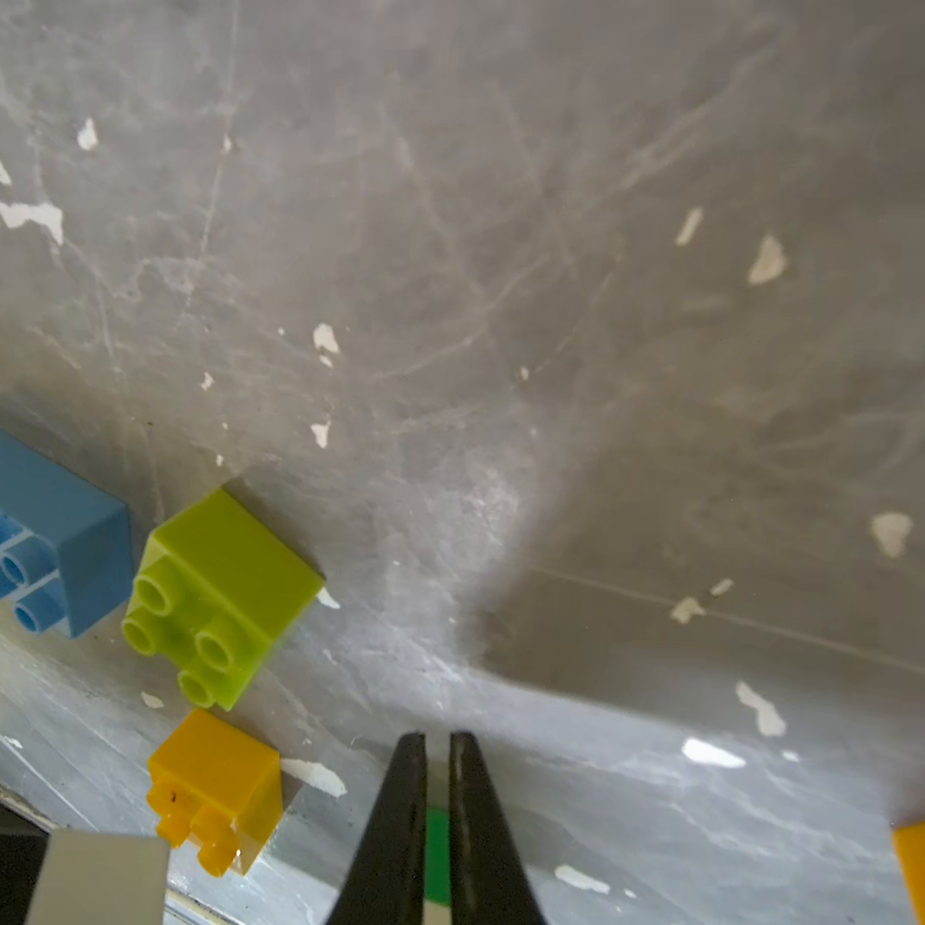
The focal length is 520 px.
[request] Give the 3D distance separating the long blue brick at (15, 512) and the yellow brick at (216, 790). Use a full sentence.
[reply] distance from the long blue brick at (15, 512) to the yellow brick at (216, 790) is roughly 8.8 centimetres
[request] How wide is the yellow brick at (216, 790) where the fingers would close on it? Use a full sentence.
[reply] To fit around the yellow brick at (216, 790), the fingers should spread 4.4 centimetres.
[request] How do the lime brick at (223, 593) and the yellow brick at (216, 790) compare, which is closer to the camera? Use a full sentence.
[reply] Between the lime brick at (223, 593) and the yellow brick at (216, 790), the one that comes first in depth is the lime brick.
